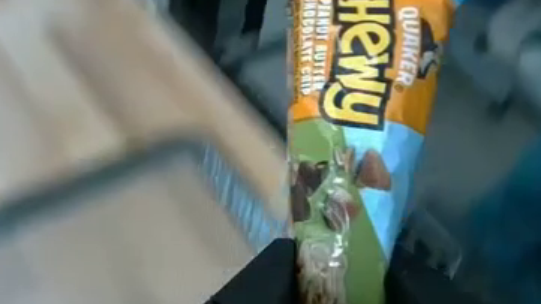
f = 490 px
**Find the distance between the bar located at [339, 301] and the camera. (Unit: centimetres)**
That's 9.1 cm.

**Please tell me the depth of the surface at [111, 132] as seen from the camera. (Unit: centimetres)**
Depth: 37.3 cm.

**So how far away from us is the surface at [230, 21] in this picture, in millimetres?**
The camera is 699 mm from the surface at [230, 21].

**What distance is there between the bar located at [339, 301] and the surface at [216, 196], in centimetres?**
Estimated: 26.4 cm.

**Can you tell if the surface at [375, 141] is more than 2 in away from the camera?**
Yes.

